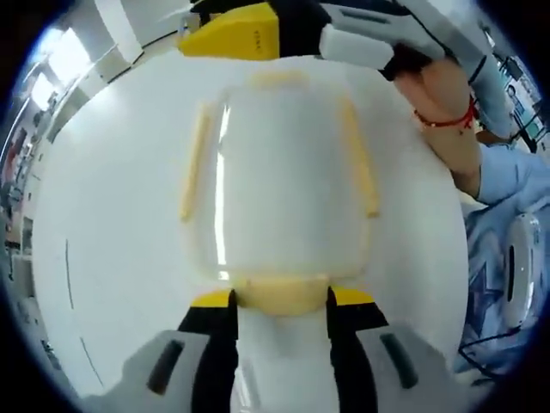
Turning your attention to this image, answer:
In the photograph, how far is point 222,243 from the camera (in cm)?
12.9

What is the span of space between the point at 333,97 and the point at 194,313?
22.2 centimetres

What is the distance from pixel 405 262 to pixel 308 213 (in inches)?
3.71

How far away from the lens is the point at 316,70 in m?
0.19

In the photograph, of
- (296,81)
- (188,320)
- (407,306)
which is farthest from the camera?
(296,81)

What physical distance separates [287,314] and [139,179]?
7.42 inches

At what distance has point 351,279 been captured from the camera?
0.390 feet

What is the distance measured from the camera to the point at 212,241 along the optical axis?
129 mm

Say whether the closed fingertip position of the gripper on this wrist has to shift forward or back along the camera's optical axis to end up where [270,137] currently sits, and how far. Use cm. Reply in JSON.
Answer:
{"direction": "forward", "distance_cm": 2.9}

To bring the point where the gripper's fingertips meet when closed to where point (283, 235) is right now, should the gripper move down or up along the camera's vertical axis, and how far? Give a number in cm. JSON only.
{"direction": "up", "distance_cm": 2.9}

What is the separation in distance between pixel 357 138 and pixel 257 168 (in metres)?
0.10

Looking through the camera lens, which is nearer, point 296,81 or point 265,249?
point 265,249

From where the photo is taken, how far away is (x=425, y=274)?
115mm

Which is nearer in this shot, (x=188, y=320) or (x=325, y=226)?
(x=188, y=320)

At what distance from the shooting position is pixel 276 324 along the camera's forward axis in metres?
0.11

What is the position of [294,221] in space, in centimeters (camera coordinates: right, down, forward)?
(1.0, 1.2, 13.2)

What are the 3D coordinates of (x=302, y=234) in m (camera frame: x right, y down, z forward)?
(0.016, 0.021, 0.130)

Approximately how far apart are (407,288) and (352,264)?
0.06 metres

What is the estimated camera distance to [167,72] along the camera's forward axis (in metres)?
0.21

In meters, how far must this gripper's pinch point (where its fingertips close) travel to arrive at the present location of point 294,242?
0.03

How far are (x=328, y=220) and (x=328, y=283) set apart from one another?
0.05m

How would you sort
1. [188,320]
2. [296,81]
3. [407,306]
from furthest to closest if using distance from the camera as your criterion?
[296,81]
[407,306]
[188,320]

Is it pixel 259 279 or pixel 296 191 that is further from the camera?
pixel 296 191

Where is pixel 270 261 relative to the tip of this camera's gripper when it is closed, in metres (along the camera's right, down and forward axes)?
(-0.004, -0.011, 0.000)

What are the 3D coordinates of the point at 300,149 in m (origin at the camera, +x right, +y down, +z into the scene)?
(0.017, -0.048, 0.150)

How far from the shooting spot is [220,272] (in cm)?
12.3

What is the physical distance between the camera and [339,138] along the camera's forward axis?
0.15m
